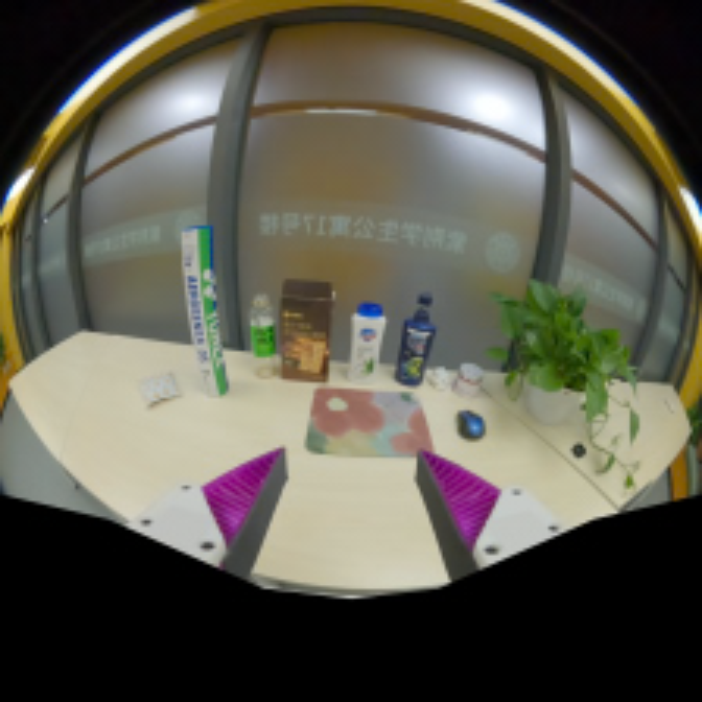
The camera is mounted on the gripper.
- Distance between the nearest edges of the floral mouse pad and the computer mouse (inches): 3 inches
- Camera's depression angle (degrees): 30 degrees
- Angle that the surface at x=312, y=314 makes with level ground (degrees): 89 degrees
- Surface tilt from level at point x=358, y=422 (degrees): 0 degrees
